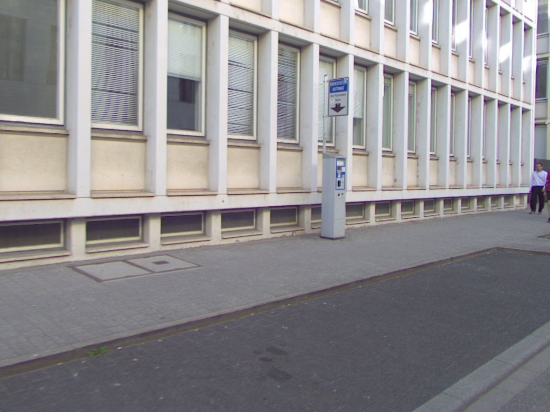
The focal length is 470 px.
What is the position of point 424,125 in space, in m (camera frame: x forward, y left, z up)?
(13.88, -4.12, 2.18)

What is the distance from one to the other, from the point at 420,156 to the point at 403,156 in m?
1.25

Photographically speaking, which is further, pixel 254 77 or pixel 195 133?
pixel 254 77

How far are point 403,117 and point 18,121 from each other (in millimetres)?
9865

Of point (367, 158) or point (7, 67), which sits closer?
point (7, 67)

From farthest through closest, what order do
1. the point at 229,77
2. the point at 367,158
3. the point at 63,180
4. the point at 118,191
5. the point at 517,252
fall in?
the point at 367,158 → the point at 517,252 → the point at 229,77 → the point at 118,191 → the point at 63,180

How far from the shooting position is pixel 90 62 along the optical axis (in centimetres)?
617

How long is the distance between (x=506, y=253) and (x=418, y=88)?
581 cm

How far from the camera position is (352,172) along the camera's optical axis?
11.1 m

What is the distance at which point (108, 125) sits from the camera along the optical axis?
6790mm

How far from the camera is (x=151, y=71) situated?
23.2 feet

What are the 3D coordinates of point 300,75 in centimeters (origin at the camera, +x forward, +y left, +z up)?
(1006, -53, 266)

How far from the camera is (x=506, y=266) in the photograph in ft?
27.8

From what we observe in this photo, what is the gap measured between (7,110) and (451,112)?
12.6m

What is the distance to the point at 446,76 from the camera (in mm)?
14450

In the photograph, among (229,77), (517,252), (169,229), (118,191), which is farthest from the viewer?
(517,252)

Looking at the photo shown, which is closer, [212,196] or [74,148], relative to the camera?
[74,148]

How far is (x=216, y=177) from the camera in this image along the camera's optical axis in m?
8.16

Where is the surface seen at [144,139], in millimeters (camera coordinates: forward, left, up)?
(7182, 2052, 1007)

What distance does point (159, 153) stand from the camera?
23.4ft

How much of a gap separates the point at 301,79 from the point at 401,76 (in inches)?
157

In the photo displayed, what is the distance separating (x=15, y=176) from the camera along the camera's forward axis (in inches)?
226

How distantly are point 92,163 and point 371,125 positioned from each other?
750 cm
